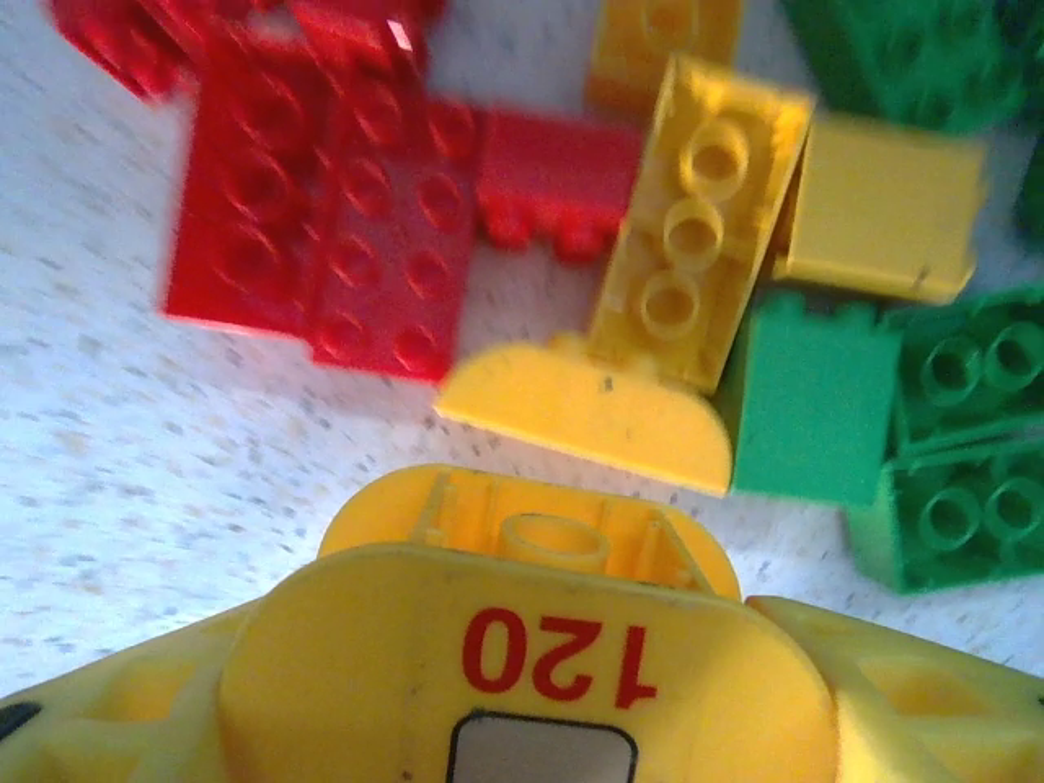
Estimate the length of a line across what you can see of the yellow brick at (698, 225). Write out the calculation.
True size ≈ 3.1 cm
Endpoints: (630, 204), (767, 247)
Apparent size = √((767 - 630)² + (247 - 204)²) = 144 px
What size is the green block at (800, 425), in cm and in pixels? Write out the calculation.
True size ≈ 3.9 cm
Endpoints: (789, 497), (818, 315)
Apparent size = √((818 - 789)² + (497 - 315)²) = 184 px
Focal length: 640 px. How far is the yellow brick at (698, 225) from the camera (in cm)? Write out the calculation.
Depth = focal length × true size / apparent size = 640 × 3.1 / 144 = 13.8 cm
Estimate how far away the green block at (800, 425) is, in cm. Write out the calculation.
Depth = focal length × true size / apparent size = 640 × 3.9 / 184 = 13.6 cm
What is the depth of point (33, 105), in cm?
15.4
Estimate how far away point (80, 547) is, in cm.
15.8
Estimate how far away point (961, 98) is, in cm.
14.6
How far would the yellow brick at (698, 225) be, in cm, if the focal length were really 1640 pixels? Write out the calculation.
Depth = focal length × true size / apparent size = 1640 × 3.1 / 144 = 35.3 cm
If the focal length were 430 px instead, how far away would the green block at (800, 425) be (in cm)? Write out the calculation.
Depth = focal length × true size / apparent size = 430 × 3.9 / 184 = 9.1 cm
